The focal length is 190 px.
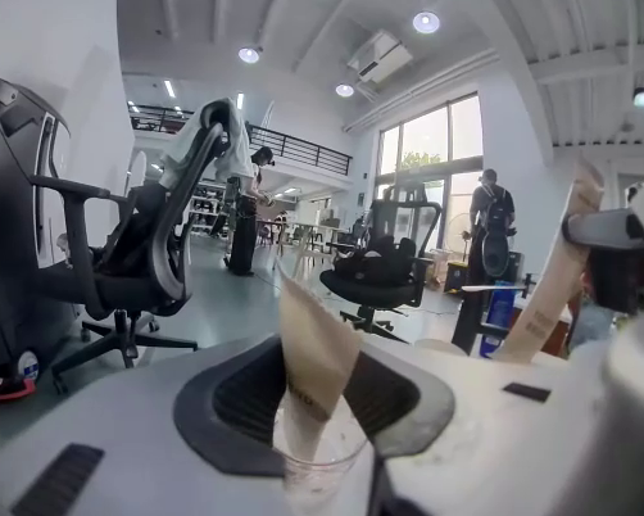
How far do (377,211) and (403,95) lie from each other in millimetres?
4805

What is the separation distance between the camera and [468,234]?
3.073 m

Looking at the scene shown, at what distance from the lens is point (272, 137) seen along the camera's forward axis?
197.87 inches

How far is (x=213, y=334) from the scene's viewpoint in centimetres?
108.7

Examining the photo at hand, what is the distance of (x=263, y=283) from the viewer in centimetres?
225.0

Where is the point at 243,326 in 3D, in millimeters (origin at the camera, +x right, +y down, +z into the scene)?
(-536, 483, 1255)

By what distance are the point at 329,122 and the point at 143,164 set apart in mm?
5443

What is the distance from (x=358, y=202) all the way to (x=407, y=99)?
3.318 metres

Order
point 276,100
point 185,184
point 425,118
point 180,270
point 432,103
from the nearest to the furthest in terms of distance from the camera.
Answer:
point 185,184
point 180,270
point 432,103
point 425,118
point 276,100

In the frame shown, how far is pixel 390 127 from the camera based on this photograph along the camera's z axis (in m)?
5.020

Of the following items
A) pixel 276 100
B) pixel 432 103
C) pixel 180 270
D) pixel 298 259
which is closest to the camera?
pixel 180 270

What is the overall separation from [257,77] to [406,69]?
14.274ft

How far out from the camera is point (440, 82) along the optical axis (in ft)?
9.944

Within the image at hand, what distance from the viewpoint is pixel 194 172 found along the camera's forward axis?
1.619 feet

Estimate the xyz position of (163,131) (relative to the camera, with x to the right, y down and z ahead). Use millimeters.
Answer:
(-4281, -3314, 3601)

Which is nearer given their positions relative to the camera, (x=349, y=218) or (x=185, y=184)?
(x=185, y=184)

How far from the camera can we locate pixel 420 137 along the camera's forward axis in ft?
14.183

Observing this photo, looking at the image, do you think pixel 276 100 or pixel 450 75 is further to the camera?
pixel 276 100

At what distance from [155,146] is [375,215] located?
5.845m

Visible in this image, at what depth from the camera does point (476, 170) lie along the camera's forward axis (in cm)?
310.0

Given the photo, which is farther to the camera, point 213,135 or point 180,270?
point 180,270

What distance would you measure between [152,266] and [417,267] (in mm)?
1224

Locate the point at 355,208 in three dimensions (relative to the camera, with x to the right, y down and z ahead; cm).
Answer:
(109.9, -156.7, 600.0)
